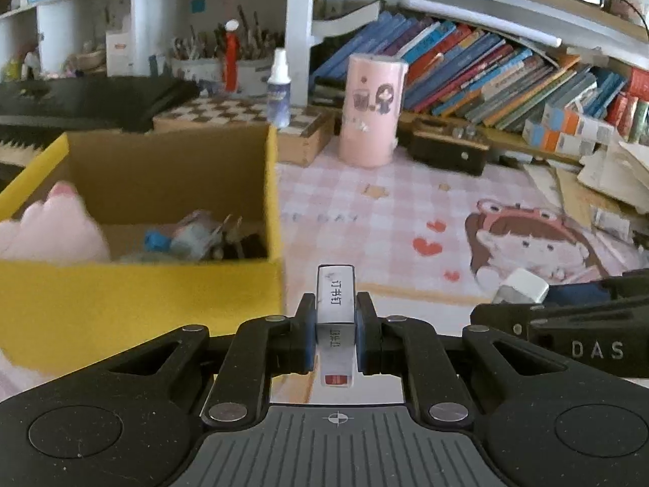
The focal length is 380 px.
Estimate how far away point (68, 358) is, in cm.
20.5
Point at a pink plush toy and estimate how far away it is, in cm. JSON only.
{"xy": [56, 230], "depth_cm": 19.9}
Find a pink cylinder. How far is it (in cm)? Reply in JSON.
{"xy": [375, 80], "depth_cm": 49.8}
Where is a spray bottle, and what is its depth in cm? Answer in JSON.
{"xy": [280, 77], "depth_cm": 51.2}
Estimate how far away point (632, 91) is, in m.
0.598
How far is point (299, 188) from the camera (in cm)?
49.6
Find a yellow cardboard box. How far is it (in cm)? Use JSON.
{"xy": [56, 319], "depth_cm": 18.3}
